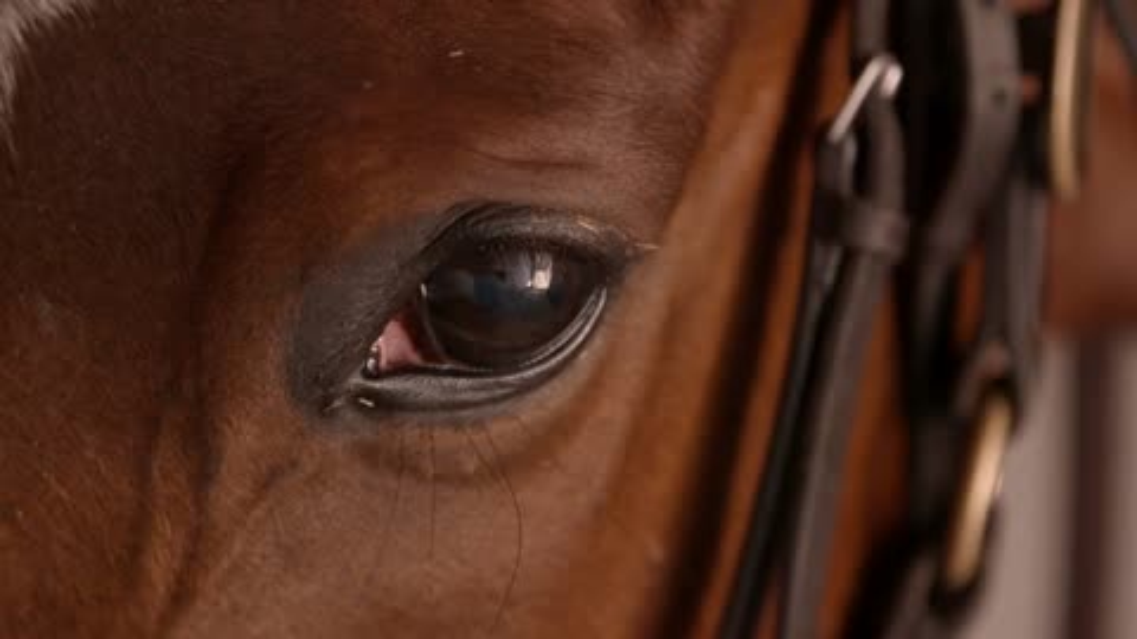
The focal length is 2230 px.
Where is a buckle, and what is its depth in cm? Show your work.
Position in the image: (977, 495)
Edge pixels: (953, 592), (1000, 391)
Size in the image = sqrt((1000 - 953)**2 + (592 - 391)**2) = 206 px
Real size ~ 4.2 cm
Distance from the camera = focal length * real size / size in the image = 2230 * 4.2 / 206 = 45.5 cm
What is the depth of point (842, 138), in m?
0.416
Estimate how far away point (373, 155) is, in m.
0.376
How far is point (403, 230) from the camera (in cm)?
38.2
